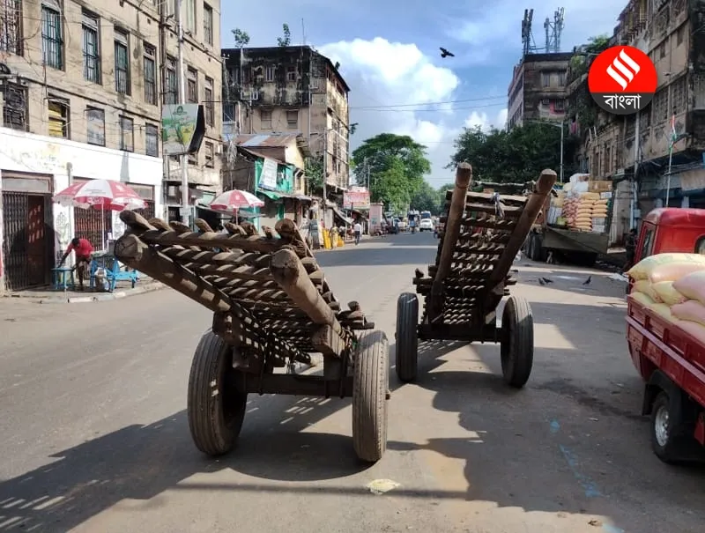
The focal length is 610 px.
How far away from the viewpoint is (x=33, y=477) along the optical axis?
4.18 metres

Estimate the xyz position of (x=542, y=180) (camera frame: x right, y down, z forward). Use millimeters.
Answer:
(1366, -621, 4355)

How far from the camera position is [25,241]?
51.3 ft

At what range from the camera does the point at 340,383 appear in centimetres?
452

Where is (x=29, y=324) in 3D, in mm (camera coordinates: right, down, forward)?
(-5707, 1028, 10703)

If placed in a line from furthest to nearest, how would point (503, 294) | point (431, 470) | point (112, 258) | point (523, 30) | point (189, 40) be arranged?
point (523, 30) → point (189, 40) → point (112, 258) → point (503, 294) → point (431, 470)

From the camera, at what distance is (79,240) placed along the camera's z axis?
15.5 m

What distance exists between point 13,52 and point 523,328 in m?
14.8

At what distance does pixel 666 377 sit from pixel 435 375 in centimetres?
298

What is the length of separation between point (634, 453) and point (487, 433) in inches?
44.4

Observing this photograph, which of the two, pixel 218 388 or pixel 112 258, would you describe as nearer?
pixel 218 388

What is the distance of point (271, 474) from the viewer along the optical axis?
4254mm

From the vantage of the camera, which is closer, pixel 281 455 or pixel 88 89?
pixel 281 455

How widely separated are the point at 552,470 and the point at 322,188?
151 feet

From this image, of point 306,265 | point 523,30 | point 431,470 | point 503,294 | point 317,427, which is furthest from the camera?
point 523,30

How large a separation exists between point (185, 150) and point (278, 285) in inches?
713

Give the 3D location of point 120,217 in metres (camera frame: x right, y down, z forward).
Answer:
(-1.30, -0.28, 3.40)

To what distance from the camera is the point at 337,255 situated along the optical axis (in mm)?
30672

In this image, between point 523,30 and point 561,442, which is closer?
point 561,442

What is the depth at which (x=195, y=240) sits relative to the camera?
3154mm

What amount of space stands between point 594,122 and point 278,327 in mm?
37782

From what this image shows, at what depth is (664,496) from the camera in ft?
12.9

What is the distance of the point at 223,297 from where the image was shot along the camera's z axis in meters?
3.78
